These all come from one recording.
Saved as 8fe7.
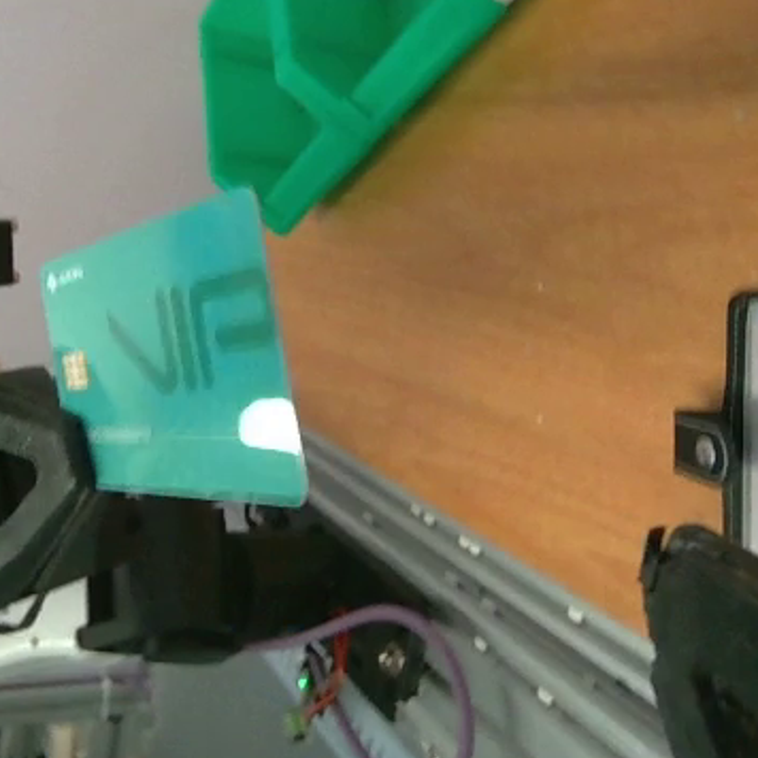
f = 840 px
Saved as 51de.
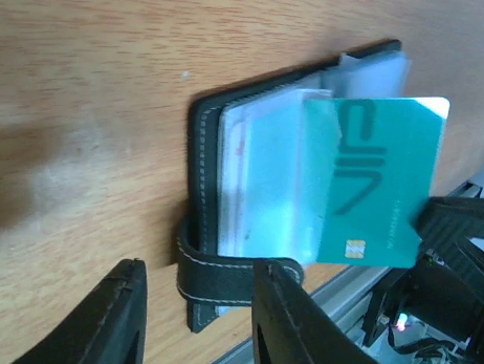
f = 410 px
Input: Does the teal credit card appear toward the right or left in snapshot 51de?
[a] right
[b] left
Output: [a] right
